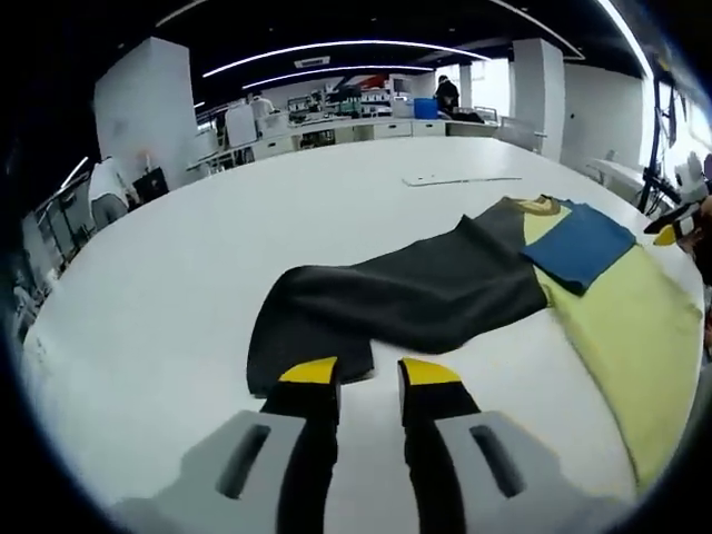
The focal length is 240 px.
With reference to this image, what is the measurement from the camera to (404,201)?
0.35 meters

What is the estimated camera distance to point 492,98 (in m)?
3.96

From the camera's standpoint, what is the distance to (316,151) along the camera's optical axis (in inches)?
30.65

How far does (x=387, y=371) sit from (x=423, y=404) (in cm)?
7.6

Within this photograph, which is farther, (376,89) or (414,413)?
(376,89)

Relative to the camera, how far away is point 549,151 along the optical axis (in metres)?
2.98

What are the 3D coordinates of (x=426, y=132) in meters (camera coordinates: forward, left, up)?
(2.139, -0.622, 1.341)

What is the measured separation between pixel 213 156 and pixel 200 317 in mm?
2291

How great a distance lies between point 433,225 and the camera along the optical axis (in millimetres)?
285

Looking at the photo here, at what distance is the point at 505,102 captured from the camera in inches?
143.67

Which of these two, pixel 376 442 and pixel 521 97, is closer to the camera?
pixel 376 442

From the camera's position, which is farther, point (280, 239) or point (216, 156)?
point (216, 156)

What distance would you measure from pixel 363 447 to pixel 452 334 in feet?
0.32

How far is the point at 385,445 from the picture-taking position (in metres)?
0.10

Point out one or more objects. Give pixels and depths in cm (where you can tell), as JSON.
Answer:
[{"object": "strip", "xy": [461, 179], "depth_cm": 42.1}, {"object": "blue sleeve", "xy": [584, 245]}, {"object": "white table", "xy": [167, 278], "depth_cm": 24.2}]

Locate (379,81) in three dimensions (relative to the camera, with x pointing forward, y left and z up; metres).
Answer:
(5.004, -0.350, 4.862)

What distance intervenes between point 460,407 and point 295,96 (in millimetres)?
6920

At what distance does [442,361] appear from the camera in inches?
5.63
